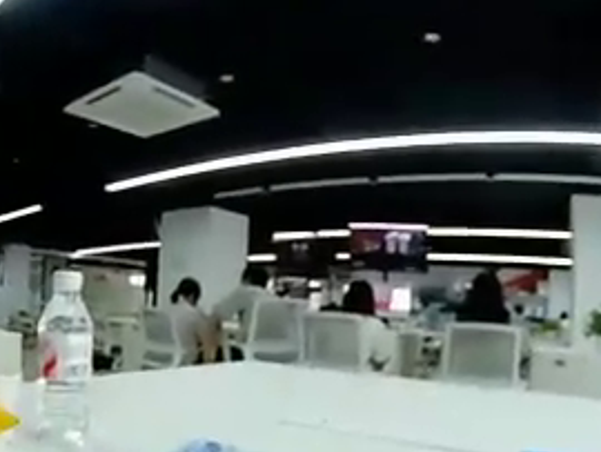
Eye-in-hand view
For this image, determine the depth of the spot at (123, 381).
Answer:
79.4 centimeters
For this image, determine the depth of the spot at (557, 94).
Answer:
345.1 centimeters
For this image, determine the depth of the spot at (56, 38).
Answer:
300.6 centimeters
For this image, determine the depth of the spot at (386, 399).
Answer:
78.4 centimeters
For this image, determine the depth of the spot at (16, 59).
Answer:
314.9 centimeters
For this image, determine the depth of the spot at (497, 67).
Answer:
330.0 centimeters
